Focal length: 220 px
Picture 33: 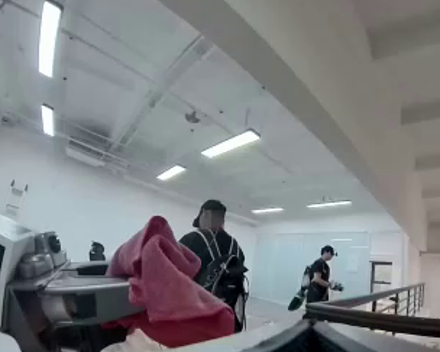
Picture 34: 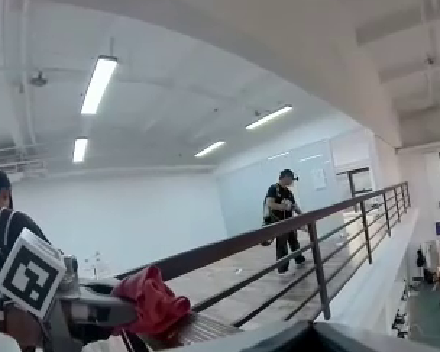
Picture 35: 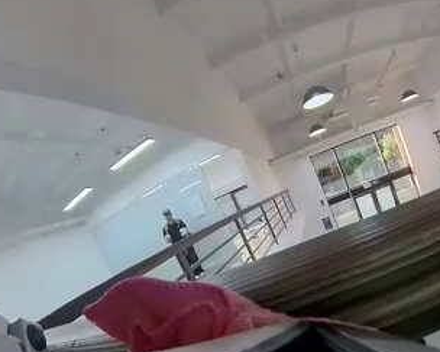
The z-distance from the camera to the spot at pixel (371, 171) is 6.34 metres.
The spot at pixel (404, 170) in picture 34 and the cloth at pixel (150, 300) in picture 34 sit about 7.46 metres from each other.
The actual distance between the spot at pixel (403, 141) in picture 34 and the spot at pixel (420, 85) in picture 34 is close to 2.09 metres.
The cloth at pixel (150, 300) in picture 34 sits 0.27 metres from the camera.
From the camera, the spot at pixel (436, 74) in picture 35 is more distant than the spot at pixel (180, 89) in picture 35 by 1.23 metres.
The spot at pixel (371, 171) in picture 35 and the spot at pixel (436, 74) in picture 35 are 3.84 metres apart.
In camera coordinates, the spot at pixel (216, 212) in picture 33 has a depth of 1.48 metres.
